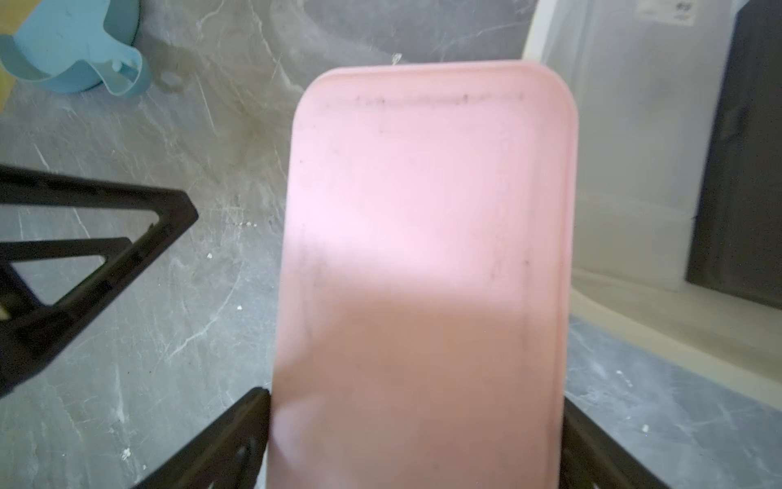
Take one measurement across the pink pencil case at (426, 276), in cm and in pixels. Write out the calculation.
Real size ≈ 8.7 cm
Edges: (281, 268), (570, 284)
Apparent size = √((570 − 281)² + (284 − 268)²) = 289 px
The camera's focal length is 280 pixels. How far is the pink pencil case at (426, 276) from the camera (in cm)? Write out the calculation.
Distance = focal length × real size / apparent size = 280 × 8.7 / 289 = 8.4 cm
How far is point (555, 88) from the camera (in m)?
0.078
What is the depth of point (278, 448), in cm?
8.8
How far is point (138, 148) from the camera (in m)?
0.259
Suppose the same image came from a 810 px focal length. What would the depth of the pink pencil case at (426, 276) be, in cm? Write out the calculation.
Distance = focal length × real size / apparent size = 810 × 8.7 / 289 = 24.4 cm
